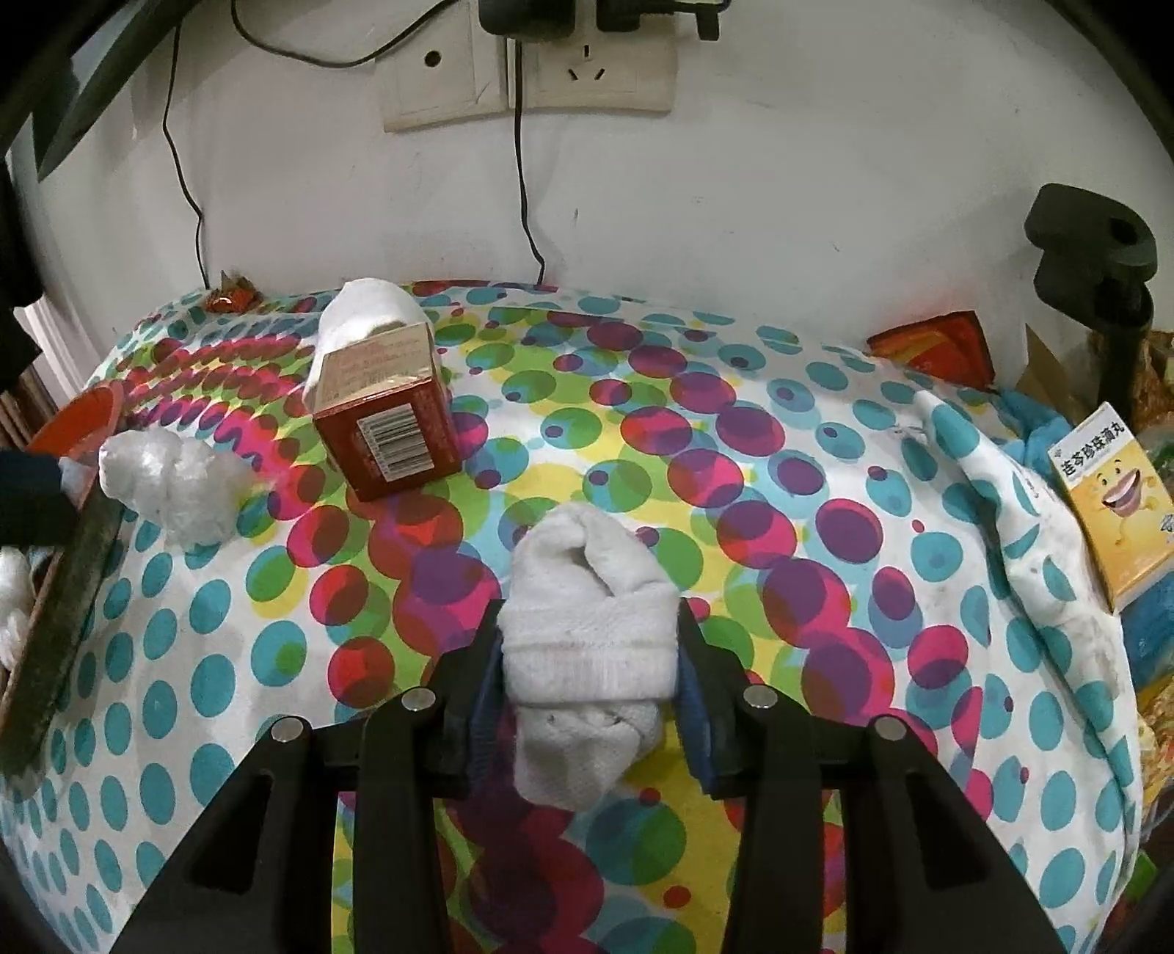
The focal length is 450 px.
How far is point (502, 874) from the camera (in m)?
0.081
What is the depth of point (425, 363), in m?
0.136
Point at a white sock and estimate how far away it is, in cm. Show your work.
Pixel: (588, 614)
Opposite edges: (504, 654), (676, 660)
Span in pixels = sqrt((676 - 504)^2 + (660 - 654)^2) = 172 px
Real span ≈ 3.6 cm
Depth = focal length * real span / span in pixels = 450 * 3.6 / 172 = 9.4 cm
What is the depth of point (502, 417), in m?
0.182
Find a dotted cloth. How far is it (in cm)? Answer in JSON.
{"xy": [776, 468], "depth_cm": 16.2}
